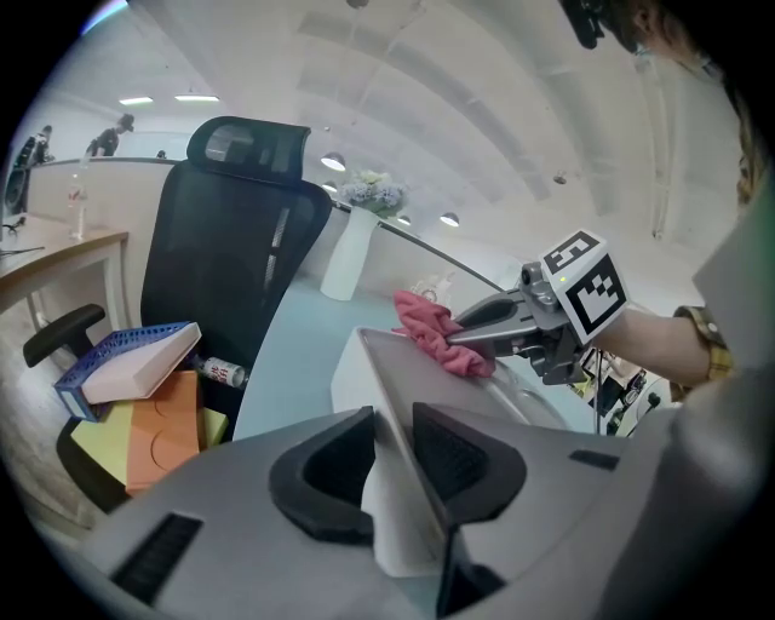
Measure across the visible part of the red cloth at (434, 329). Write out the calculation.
Real size ≈ 14.9 cm
Opposite edges: (394, 299), (492, 373)
Size in pixels = √((492 - 394)² + (373 - 299)²) = 123 px
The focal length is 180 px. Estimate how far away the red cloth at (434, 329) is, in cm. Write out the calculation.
Depth = focal length · real size / size in pixels = 180 · 14.9 / 123 = 21.8 cm
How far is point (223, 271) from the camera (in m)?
0.345
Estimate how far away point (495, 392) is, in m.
0.172
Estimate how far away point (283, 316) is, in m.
0.296
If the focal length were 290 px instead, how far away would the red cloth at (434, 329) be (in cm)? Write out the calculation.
Depth = focal length · real size / size in pixels = 290 · 14.9 / 123 = 35.1 cm
